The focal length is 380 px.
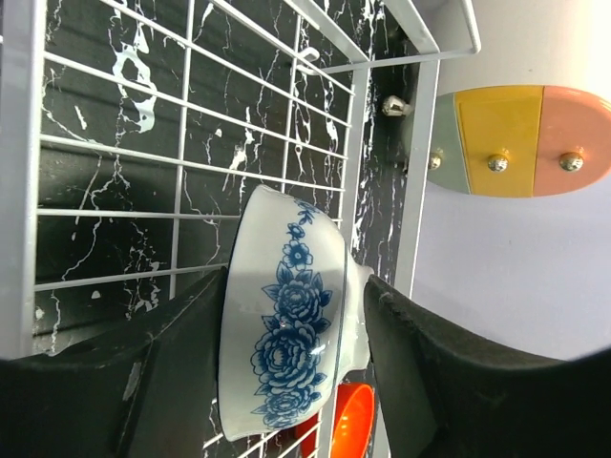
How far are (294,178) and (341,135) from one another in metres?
0.095

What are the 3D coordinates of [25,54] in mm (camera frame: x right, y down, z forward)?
(-50, -32, 67)

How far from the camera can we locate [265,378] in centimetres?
13.4

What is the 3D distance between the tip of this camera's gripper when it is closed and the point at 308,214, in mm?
27

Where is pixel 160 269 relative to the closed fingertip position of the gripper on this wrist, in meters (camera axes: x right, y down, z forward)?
(-0.081, 0.004, 0.076)

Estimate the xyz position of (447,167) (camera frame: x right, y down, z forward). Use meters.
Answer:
(0.202, -0.087, 0.507)

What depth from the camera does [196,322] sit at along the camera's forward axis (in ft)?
0.353

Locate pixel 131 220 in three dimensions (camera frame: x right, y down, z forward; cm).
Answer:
(-9.2, -0.6, 20.5)

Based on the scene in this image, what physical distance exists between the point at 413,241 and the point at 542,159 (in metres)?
0.262

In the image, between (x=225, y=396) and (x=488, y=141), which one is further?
(x=488, y=141)

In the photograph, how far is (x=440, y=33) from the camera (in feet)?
1.488

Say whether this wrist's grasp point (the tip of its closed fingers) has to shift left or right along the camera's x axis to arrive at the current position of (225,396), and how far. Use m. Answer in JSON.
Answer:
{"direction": "left", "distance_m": 0.024}

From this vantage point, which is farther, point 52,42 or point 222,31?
point 222,31

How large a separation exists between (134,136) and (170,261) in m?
0.077

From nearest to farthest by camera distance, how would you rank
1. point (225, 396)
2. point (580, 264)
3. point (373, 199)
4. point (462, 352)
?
point (462, 352), point (225, 396), point (373, 199), point (580, 264)

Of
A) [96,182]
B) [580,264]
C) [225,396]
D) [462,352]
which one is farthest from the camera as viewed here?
[580,264]

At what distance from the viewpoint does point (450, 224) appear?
0.682 metres

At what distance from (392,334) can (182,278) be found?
0.559ft

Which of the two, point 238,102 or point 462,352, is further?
point 238,102

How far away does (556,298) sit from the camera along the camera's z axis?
1.976 ft

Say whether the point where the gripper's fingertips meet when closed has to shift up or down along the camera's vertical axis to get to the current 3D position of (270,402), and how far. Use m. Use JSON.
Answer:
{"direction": "down", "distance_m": 0.043}

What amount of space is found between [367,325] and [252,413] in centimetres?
5.3

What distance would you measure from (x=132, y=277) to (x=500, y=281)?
0.622 metres

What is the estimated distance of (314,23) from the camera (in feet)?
0.815

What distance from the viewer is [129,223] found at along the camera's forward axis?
204 millimetres

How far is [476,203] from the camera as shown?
65.6 centimetres

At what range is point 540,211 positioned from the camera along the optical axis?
607mm
